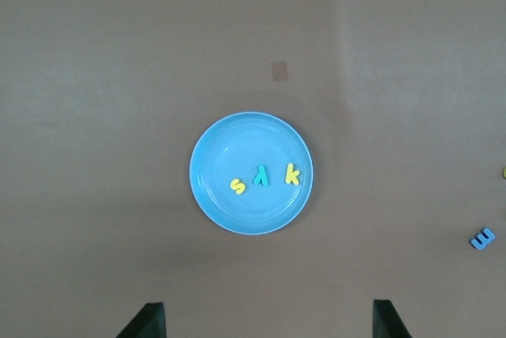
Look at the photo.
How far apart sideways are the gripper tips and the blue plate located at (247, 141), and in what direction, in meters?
Left: 0.065 meters.

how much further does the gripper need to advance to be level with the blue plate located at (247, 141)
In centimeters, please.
41.7 centimeters.

